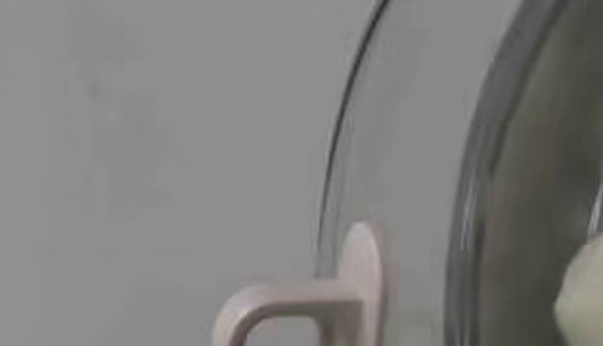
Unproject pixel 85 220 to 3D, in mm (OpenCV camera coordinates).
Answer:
(-179, 39, 500)

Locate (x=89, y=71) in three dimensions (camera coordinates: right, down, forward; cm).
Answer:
(-17.3, -8.3, 49.9)

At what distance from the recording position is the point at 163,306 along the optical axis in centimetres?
50.7

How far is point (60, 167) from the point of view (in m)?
0.496

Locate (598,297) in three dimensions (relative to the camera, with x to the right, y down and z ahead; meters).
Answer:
(0.120, 0.052, 0.277)

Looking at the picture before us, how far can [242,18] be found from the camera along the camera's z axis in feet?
1.696

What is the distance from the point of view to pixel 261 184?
0.520m

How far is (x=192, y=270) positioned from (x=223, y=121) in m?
0.125

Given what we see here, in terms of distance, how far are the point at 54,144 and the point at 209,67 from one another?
0.464 feet

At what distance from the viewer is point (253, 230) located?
0.518 m

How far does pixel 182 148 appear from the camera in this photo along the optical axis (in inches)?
20.15

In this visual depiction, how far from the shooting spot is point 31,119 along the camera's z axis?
1.612 feet

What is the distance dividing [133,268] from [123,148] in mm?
100

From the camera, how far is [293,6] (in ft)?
1.710

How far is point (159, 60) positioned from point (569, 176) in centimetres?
30.9

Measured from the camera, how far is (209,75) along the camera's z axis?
515 millimetres
